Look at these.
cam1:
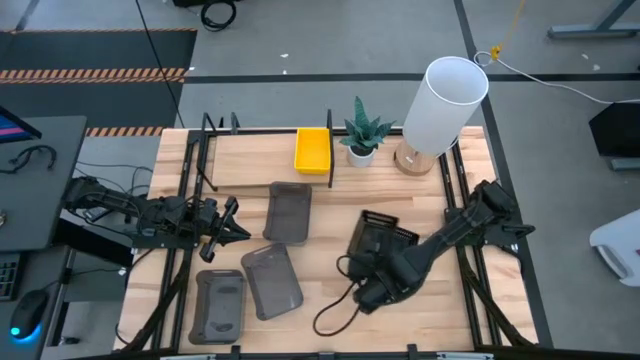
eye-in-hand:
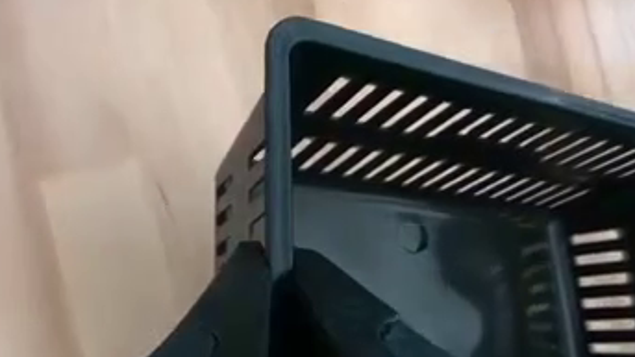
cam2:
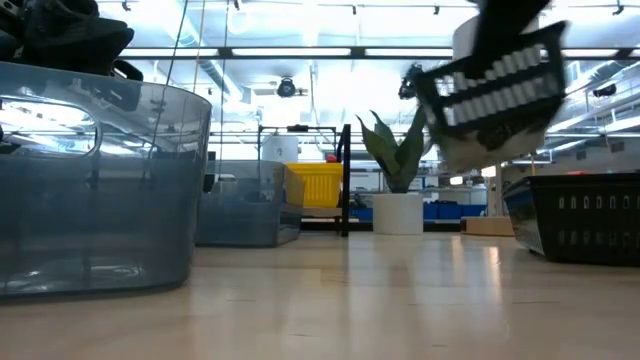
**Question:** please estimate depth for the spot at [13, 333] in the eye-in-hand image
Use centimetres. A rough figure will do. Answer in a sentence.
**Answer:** The estimated depth of the spot at [13, 333] in the eye-in-hand image from the camera is 21 centimetres.

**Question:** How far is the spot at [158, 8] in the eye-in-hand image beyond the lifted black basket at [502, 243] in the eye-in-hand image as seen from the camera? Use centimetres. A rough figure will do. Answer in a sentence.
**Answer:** The front-to-back separation from the lifted black basket at [502, 243] in the eye-in-hand image back to the spot at [158, 8] in the eye-in-hand image is 4 centimetres.

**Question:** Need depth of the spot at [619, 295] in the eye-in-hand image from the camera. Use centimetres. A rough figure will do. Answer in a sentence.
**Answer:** Looking through the camera, the spot at [619, 295] in the eye-in-hand image is about 21 centimetres away.

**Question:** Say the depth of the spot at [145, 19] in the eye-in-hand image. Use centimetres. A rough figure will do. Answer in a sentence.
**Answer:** Measured from the camera, the spot at [145, 19] in the eye-in-hand image is 24 centimetres away.

